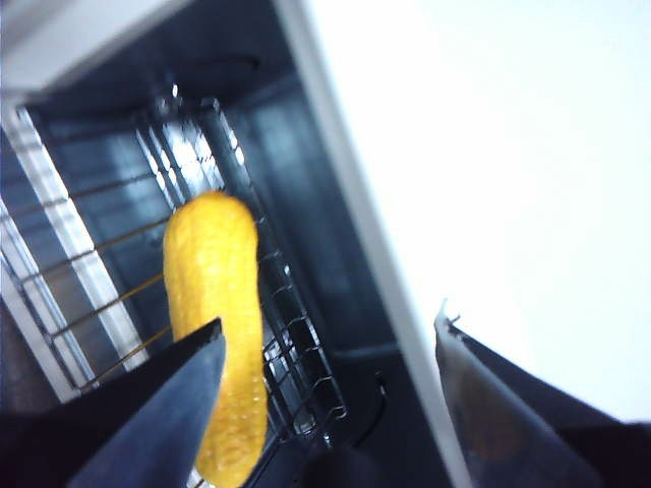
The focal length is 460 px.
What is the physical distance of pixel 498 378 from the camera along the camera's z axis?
0.08 meters

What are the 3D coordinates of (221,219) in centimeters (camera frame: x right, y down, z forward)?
(-5.1, -1.1, 20.9)

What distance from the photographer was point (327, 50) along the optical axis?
0.480 ft

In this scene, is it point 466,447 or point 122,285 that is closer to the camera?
point 466,447

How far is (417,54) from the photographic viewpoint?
198mm

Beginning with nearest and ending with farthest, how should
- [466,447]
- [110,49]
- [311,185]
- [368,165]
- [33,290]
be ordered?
[466,447], [368,165], [110,49], [33,290], [311,185]

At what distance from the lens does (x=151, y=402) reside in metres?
0.07

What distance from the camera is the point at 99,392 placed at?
70 millimetres

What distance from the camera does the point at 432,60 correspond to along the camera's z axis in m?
0.21

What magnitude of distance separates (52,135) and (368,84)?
169 mm

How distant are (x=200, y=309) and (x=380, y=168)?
10.7 cm

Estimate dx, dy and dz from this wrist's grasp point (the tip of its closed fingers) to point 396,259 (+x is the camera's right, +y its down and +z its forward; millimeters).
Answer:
(22, -20, 28)

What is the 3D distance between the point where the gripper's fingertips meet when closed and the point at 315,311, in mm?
279

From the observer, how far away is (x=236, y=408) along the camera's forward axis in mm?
82

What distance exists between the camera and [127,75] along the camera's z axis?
22.2 centimetres

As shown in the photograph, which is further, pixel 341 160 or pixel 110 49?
pixel 110 49

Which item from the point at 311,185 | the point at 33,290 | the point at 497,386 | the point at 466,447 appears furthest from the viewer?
the point at 311,185

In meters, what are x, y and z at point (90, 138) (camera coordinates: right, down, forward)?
(-0.137, -0.059, 0.260)

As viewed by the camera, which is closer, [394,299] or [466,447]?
[466,447]

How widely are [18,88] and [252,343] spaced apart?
15.2 centimetres

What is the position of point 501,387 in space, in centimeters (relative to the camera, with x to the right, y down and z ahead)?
(2.7, 2.4, 7.4)

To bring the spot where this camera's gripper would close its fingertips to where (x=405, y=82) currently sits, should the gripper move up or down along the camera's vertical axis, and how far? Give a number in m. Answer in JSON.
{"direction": "up", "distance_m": 0.091}

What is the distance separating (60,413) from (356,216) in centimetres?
12.1

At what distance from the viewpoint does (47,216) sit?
23.6 centimetres

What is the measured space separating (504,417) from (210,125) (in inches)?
13.08

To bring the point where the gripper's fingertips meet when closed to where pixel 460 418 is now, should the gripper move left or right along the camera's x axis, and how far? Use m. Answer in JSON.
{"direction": "right", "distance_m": 0.023}

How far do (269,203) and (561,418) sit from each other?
34.8 cm
